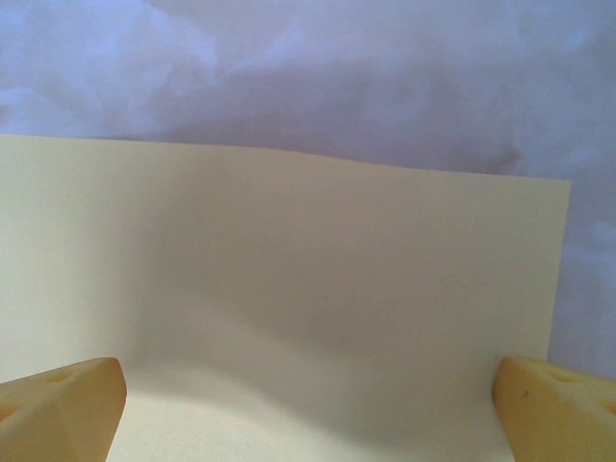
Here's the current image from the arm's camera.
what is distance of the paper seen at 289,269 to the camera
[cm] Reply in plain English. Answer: Approximately 9.8 centimetres.
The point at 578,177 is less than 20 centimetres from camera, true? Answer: Yes.
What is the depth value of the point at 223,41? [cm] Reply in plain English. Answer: About 9.5 centimetres.
